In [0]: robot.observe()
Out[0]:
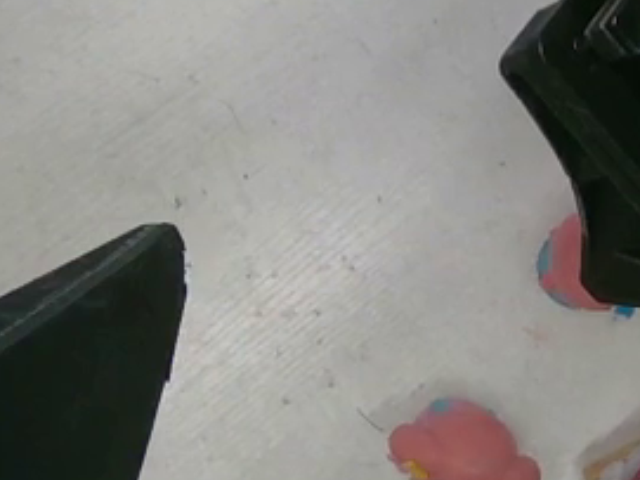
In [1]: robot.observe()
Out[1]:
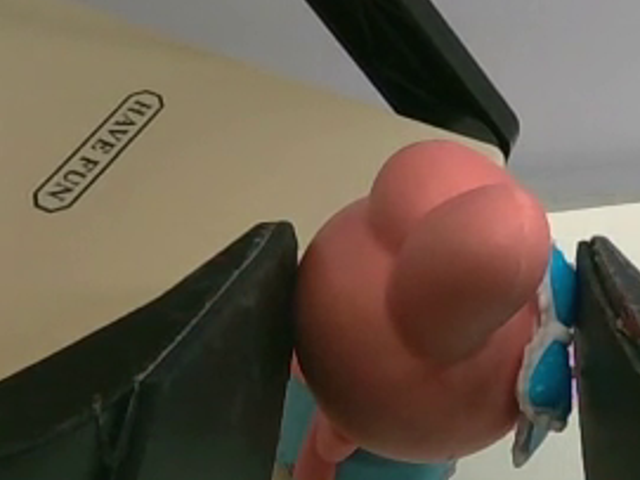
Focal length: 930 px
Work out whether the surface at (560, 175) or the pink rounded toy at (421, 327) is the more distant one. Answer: the surface at (560, 175)
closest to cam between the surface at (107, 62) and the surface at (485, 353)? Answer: the surface at (485, 353)
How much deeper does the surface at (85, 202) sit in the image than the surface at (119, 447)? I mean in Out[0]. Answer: 29.4 centimetres
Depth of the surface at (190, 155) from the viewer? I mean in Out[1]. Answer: 22.0 centimetres
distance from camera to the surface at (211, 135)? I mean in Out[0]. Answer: 42.9 centimetres
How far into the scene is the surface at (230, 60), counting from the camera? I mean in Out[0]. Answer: 43.4 centimetres
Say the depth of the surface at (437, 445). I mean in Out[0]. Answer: 34.9 centimetres
